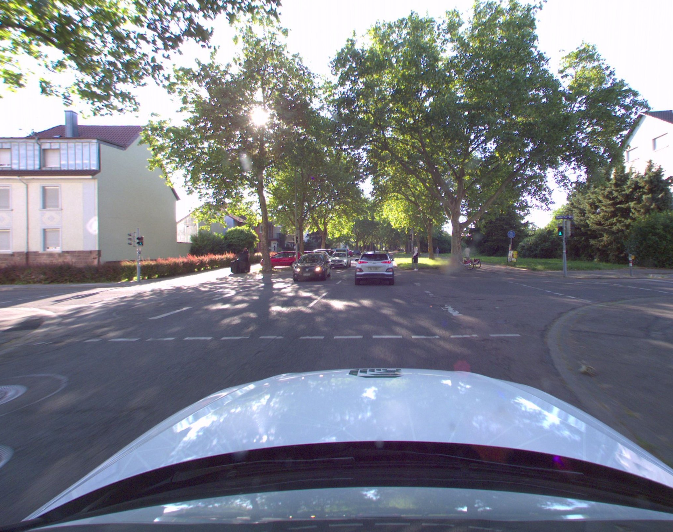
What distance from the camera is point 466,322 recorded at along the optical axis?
6.55m

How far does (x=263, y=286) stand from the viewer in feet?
50.5

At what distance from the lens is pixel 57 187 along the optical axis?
25.0m

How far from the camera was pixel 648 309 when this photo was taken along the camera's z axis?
726 centimetres

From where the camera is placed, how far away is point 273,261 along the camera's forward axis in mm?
29523

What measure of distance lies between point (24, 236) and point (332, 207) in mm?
27837

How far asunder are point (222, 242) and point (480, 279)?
101ft

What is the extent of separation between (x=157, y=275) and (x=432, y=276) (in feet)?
59.1

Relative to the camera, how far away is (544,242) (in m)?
38.6

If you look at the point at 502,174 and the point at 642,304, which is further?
the point at 502,174

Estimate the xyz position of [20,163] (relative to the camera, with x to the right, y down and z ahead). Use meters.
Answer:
(-22.43, -7.36, 25.21)

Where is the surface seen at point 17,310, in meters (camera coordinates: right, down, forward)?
(-10.24, 1.39, 11.70)

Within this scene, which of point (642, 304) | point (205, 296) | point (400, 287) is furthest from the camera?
point (400, 287)

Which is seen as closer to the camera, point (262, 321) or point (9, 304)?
point (262, 321)

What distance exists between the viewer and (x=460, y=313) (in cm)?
754

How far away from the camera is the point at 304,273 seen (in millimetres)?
16862

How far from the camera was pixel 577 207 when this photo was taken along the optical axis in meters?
30.9

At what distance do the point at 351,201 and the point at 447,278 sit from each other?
25.8 metres

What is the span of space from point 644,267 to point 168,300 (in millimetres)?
27480

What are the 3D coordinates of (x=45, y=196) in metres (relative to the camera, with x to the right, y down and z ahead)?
(-20.76, -5.05, 25.28)

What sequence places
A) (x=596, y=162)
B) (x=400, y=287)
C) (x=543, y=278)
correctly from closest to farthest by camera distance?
(x=400, y=287) → (x=543, y=278) → (x=596, y=162)

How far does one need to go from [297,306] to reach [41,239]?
2550 cm

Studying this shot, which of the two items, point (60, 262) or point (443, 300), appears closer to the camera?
point (443, 300)
